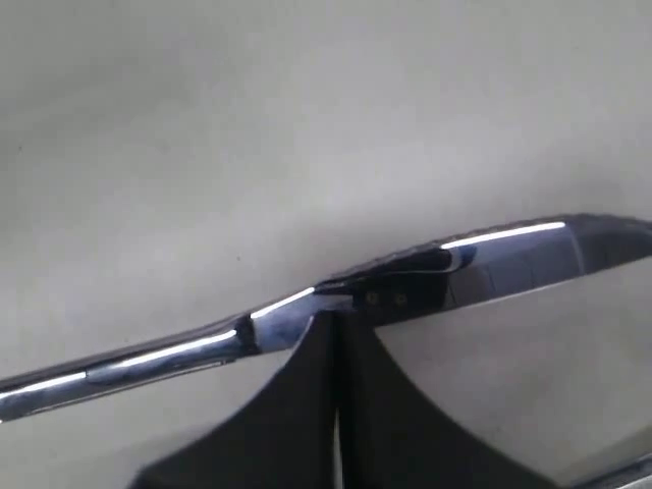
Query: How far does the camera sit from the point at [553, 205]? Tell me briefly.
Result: 12.6 cm or so.
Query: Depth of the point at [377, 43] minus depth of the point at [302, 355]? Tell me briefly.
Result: Depth difference is 4.0 cm.
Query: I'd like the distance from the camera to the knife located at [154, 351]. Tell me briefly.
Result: Maybe 13.2 cm.
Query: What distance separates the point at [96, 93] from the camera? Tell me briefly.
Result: Looks like 14.1 cm.
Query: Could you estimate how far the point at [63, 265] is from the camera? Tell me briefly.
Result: 13.9 cm.
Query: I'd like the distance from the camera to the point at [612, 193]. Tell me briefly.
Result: 12.5 cm from the camera.
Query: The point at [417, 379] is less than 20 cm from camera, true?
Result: Yep
